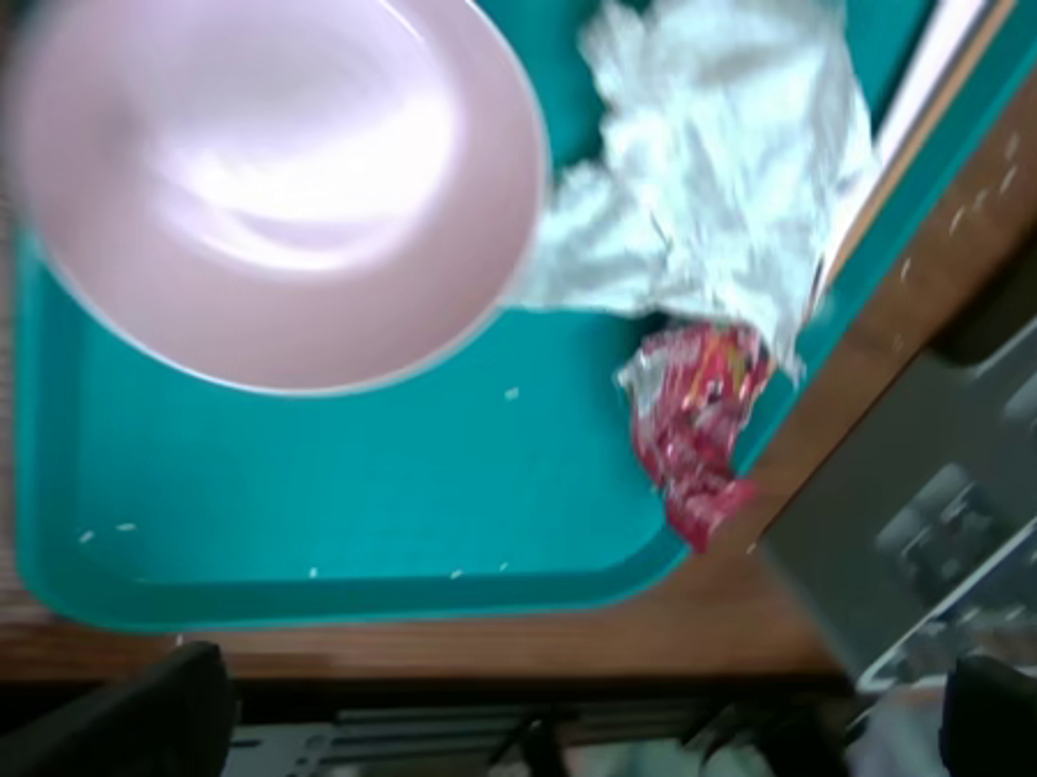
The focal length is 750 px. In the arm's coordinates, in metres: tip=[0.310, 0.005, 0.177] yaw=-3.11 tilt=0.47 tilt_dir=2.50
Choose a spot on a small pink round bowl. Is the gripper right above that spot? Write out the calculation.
Small pink round bowl: at (277, 151)
Going straight down, the gripper lands at: (364, 143)
Offset right in the image ≈ -0.024 m
Offset up in the image ≈ 0.001 m
Image right, in the arm's axes = (cos(yaw), sin(yaw)) = (cos(-3.11), sin(-3.11)) = (-1.000, -0.032)
Image up, in the arm's axes = (-sin(yaw), cos(yaw)) = (0.032, -1.000)
Move = offset right × image right + offset up × image up = -0.024 × (-1.000, -0.032) + 0.001 × (0.032, -1.000) = (0.024, 0.000) m
New position = tip + move = (0.310, 0.005) + (0.024, 0.000) = (0.334, 0.005) m
Distance to move = √(0.024² + 0.000²) = 0.024 m
Lined up (within 0.02 m)? 0.024 ≥ 0.02, so no
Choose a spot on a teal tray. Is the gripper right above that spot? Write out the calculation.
Teal tray: at (436, 496)
Going straight down, the gripper lands at: (364, 143)
Offset right in the image ≈ 0.001 m
Offset up in the image ≈ -0.162 m
Image right, in the arm's axes = (cos(yaw), sin(yaw)) = (cos(-3.11), sin(-3.11)) = (-1.000, -0.032)
Image up, in the arm's axes = (-sin(yaw), cos(yaw)) = (0.032, -1.000)
Move = offset right × image right + offset up × image up = 0.001 × (-1.000, -0.032) + (-0.162) × (0.032, -1.000) = (-0.006, 0.162) m
New position = tip + move = (0.310, 0.005) + (-0.006, 0.162) = (0.304, 0.167) m
Distance to move = √((-0.006)² + 0.162²) = 0.162 m
Lined up (within 0.02 m)? 0.162 ≥ 0.02, so no
